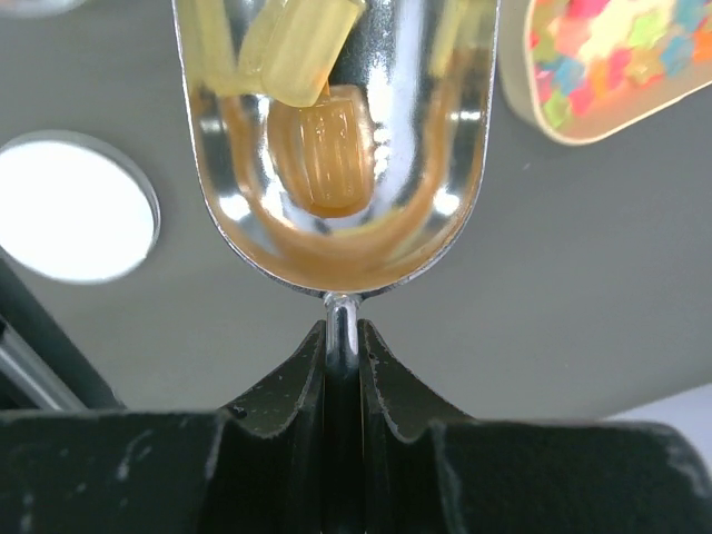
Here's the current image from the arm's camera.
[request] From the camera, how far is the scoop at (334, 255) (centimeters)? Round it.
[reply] 10
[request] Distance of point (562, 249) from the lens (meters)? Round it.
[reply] 0.34
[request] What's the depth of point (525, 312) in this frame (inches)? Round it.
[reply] 14
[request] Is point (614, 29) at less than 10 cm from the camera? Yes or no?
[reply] no
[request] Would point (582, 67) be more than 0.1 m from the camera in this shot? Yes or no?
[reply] yes
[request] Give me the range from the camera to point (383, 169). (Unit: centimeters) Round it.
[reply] 9
